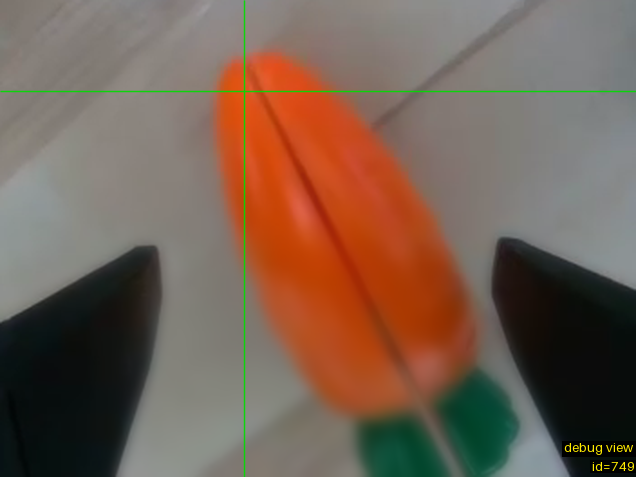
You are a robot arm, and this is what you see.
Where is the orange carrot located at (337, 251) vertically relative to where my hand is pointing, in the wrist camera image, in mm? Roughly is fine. Jog 8 millimeters up.
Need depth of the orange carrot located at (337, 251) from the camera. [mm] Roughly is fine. 98 millimeters, roughly.
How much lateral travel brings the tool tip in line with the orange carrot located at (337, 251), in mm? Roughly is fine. Around 1 millimeter right.
